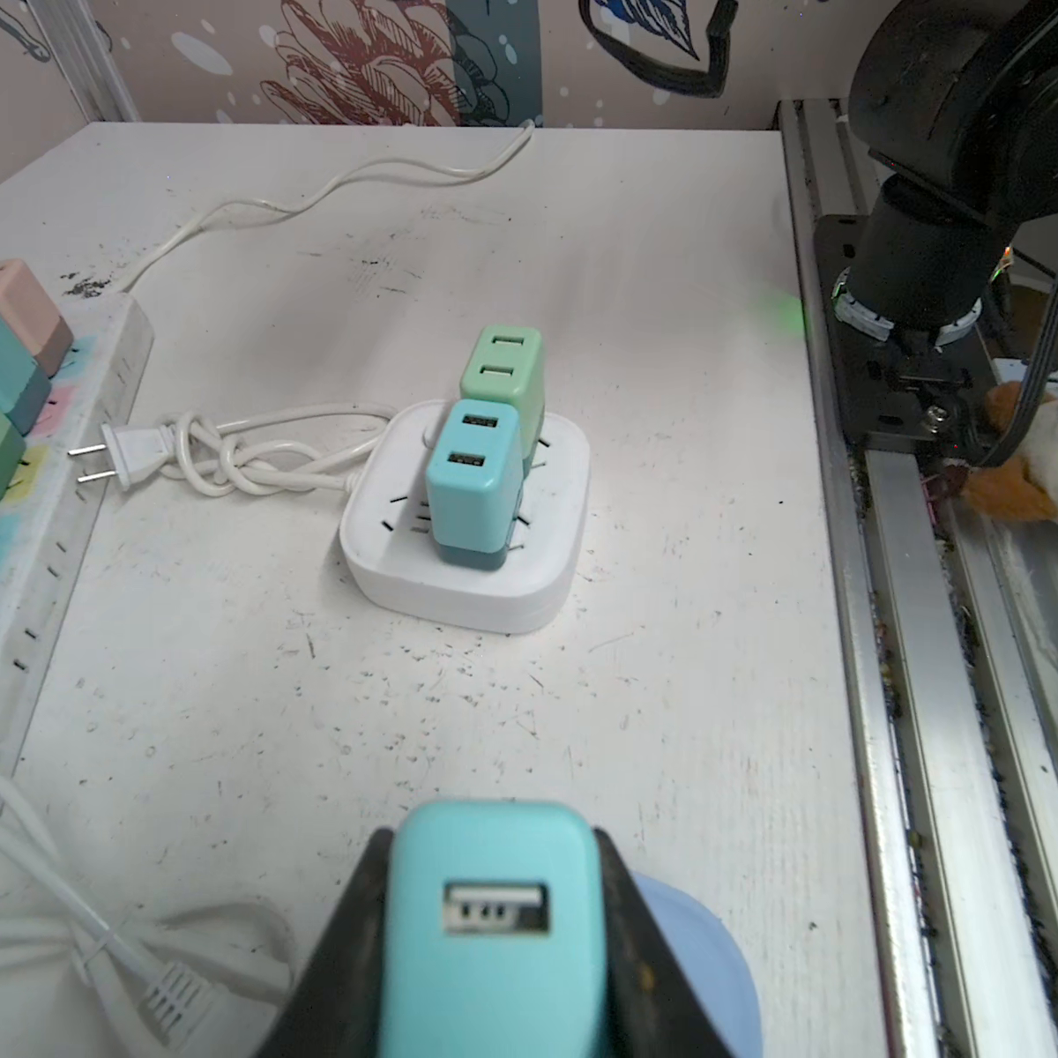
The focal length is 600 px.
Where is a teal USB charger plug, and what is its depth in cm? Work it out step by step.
Pixel: (495, 986)
Edge pixels: (383, 929), (605, 929)
Size in pixels = 605 - 383 = 222 px
True size ≈ 2.5 cm
Distance from the camera = focal length · true size / size in pixels = 600 · 2.5 / 222 = 6.8 cm
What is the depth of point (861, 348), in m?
0.32
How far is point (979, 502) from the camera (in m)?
0.25
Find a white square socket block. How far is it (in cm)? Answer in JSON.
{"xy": [495, 600], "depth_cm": 22.4}
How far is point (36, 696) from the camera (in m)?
0.24
